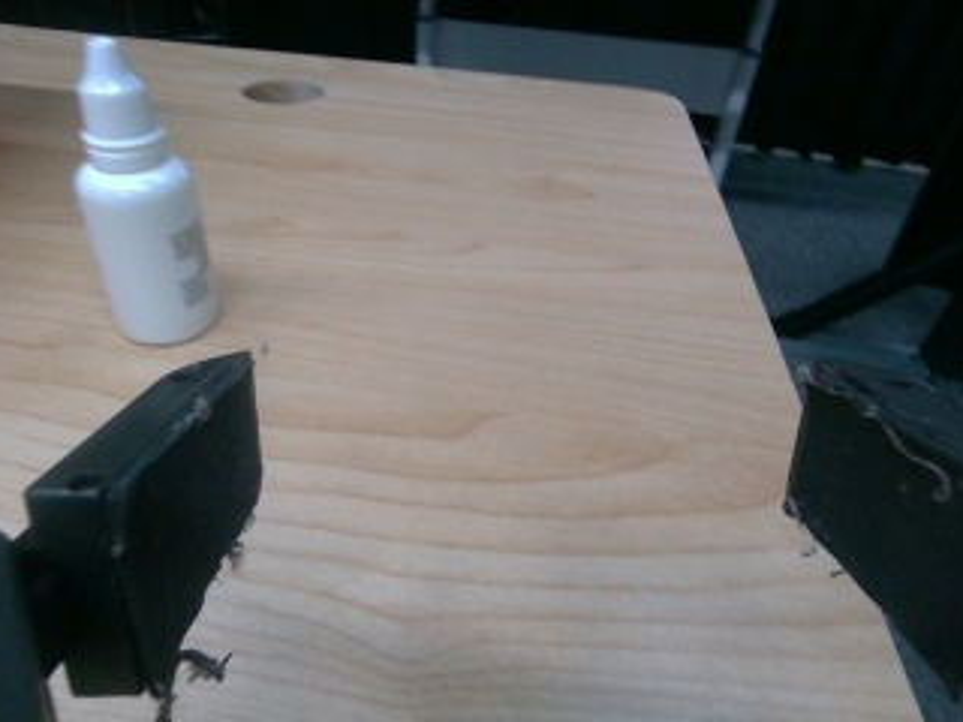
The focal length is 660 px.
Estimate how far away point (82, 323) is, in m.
0.21
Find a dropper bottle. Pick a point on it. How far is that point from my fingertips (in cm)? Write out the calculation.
Where the fingertips would meet: pixel (511, 398), depth ≈ 11.2 cm
Dropper bottle: pixel (145, 203), depth ≈ 17.5 cm
Ahead = object depth - fingertip depth = 17.5 - 11.2 = 6.3 cm
Right of the fingertips ≈ -9.3 cm
Down from the fingertips ≈ -4.9 cm
Straight-line distance = √(ahead² + right² + down²) = √(6.3² + (-9.3)² + (-4.9)²) = 12.3 cm
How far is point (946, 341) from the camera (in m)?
1.20
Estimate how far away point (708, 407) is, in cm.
19.5
